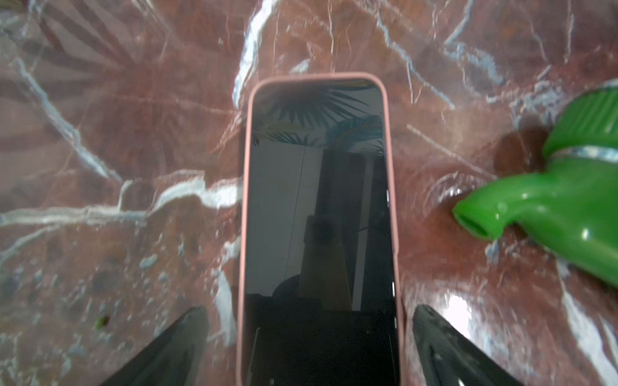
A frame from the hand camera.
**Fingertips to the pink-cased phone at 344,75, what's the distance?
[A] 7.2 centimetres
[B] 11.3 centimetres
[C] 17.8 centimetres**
[B]

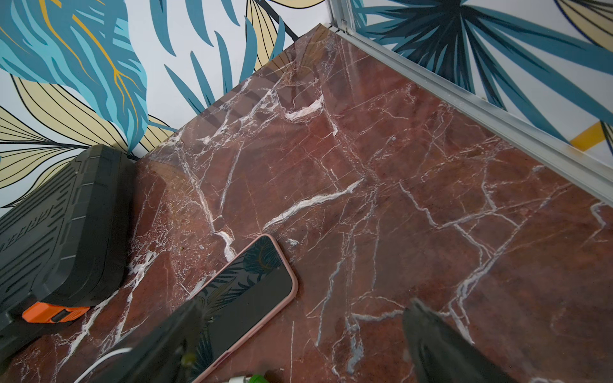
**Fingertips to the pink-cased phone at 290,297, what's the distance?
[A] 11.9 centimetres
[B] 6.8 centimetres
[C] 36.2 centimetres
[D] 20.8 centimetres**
[A]

